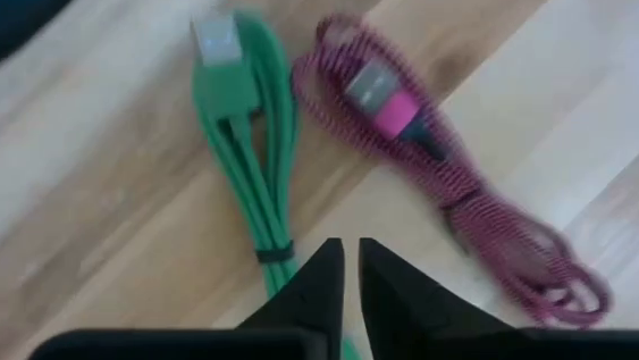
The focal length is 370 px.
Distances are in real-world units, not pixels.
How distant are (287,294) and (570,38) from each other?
0.16 metres

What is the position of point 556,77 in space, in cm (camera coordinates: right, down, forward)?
(9.9, -4.2, 15.3)

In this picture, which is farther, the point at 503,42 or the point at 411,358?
the point at 503,42

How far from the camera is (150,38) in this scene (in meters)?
0.12

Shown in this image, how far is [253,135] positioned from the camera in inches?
5.02

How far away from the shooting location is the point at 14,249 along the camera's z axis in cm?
11.7

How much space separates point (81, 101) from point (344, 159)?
0.289ft

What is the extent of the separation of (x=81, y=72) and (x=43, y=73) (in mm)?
10

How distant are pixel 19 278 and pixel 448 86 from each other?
0.17m

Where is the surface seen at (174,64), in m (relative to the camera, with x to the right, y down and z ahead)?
(-0.046, -0.037, 0.118)

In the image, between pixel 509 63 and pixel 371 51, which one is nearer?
pixel 371 51

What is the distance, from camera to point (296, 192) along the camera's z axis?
0.447 feet

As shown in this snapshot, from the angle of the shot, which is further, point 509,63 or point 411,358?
point 509,63

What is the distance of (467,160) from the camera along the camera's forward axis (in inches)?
5.53

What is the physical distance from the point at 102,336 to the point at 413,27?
134mm

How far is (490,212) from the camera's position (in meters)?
0.14

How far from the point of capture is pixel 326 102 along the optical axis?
125mm

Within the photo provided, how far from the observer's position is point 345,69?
0.12 m

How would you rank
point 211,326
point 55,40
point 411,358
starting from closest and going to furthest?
point 411,358 < point 55,40 < point 211,326

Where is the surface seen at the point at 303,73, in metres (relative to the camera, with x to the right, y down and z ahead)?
(-0.005, -0.034, 0.119)

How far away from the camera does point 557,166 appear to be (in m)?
0.16

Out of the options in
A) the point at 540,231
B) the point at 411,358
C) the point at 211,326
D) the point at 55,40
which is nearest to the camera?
the point at 411,358
